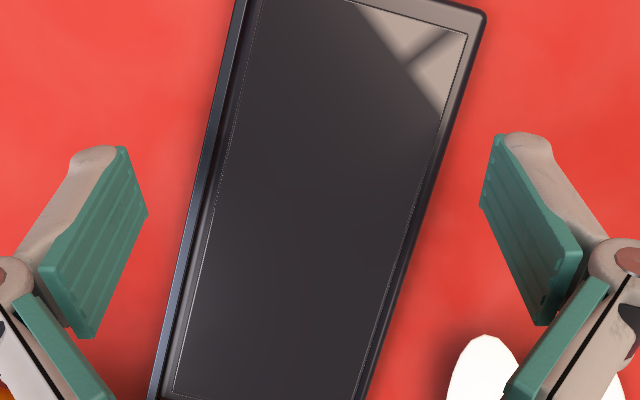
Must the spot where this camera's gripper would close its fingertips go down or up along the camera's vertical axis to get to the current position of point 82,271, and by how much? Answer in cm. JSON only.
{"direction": "down", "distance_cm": 2.3}

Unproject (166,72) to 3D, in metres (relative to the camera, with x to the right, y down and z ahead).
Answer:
(-0.051, -0.042, 0.161)

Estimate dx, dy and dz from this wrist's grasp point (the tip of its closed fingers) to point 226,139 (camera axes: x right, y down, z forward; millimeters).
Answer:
(-28, -12, 21)

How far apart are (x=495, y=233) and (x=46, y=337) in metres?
0.105

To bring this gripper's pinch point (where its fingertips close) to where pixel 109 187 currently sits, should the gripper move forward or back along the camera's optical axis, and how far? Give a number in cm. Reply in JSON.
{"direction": "back", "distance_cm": 1.8}

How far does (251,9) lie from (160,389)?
13.5 centimetres

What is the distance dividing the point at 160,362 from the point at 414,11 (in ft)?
0.475

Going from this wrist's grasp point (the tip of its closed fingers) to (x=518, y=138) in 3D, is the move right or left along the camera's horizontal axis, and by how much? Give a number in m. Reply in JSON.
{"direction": "right", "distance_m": 0.052}

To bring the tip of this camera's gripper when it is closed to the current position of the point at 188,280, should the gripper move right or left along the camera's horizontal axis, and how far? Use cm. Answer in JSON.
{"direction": "left", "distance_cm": 4.3}

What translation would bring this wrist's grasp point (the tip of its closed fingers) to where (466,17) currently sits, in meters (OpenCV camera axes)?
(0.048, -0.049, 0.014)

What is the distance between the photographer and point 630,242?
0.094 metres

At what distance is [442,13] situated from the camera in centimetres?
15.0

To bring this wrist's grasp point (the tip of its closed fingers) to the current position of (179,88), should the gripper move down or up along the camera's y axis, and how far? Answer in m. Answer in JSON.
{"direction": "up", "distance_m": 0.030}

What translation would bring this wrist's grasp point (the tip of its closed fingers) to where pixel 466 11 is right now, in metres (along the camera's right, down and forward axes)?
(0.048, -0.051, 0.014)

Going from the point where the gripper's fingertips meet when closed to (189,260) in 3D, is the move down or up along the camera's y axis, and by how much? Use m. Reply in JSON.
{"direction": "down", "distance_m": 0.028}

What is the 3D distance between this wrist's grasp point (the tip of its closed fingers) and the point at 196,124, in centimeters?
5.2

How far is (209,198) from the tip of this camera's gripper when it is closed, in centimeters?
4.3

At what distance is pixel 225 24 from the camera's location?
158mm

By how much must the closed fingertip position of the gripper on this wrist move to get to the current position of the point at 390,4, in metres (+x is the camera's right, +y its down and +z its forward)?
(0.024, -0.053, 0.013)

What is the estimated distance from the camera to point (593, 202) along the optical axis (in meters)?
0.170
